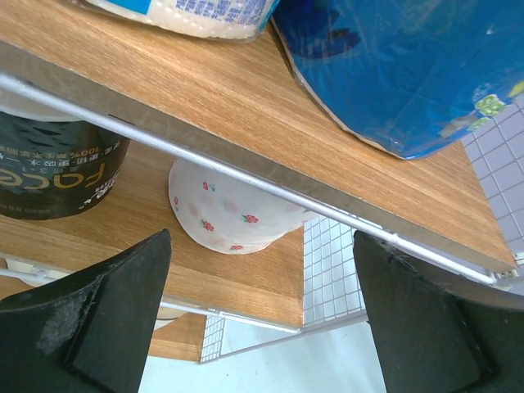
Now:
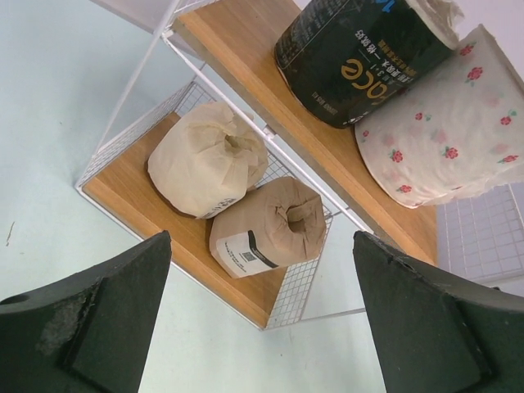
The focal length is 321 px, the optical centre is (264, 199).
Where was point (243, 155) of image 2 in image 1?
hidden
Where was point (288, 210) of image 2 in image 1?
hidden
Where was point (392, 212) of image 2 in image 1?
[238, 271]
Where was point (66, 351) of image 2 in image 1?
on the gripper
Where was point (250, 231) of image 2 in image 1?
hidden
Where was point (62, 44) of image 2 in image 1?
out of view
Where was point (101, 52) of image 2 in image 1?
out of view
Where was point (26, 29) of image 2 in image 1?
out of view
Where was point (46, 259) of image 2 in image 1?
out of view
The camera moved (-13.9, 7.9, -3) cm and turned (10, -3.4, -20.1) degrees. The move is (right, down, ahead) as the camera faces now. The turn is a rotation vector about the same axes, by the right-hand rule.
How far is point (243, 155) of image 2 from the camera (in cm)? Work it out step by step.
Match in image 1: hidden, so can't triangulate
Estimated depth ≈ 36.6 cm
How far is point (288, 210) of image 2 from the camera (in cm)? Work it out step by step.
Match in image 1: hidden, so can't triangulate
Estimated depth ≈ 39.4 cm
